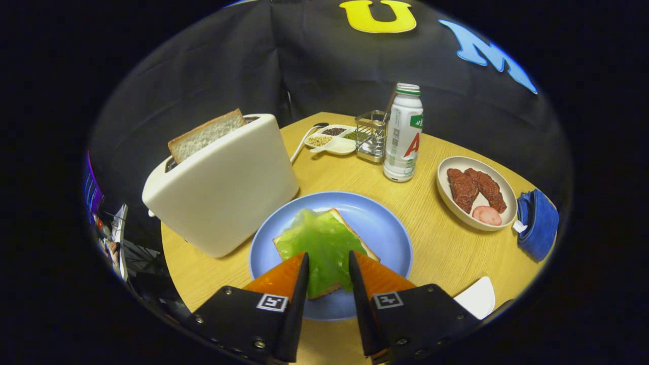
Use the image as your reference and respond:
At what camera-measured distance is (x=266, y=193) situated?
228 mm

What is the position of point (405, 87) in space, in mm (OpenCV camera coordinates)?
(116, -169, 182)

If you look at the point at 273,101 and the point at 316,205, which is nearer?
the point at 316,205

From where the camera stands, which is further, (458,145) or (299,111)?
(299,111)

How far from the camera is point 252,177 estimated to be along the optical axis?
0.198m

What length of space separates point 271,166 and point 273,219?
0.086 m

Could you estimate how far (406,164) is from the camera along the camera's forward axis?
270 mm

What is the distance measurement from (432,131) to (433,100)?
0.428 ft

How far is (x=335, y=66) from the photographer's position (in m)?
0.495

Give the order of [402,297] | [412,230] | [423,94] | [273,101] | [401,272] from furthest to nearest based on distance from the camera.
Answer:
[273,101], [423,94], [412,230], [401,272], [402,297]

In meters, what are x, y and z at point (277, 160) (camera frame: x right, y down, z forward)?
(-0.074, -0.040, 0.224)

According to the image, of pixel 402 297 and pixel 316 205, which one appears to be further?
pixel 316 205

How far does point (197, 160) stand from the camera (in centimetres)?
13.1

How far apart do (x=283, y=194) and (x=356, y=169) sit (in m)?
0.169

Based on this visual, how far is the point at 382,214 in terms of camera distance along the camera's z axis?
8.29 inches

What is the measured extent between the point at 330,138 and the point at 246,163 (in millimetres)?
291

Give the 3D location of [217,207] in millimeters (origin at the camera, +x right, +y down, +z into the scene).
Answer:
(-140, 32, 167)

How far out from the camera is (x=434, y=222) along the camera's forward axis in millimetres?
205

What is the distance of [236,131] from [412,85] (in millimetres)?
264

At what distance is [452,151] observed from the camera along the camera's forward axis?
0.360 m

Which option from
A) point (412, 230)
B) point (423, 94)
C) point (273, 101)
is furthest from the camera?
point (273, 101)

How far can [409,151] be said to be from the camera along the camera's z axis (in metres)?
0.249

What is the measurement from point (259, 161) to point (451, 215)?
305 mm
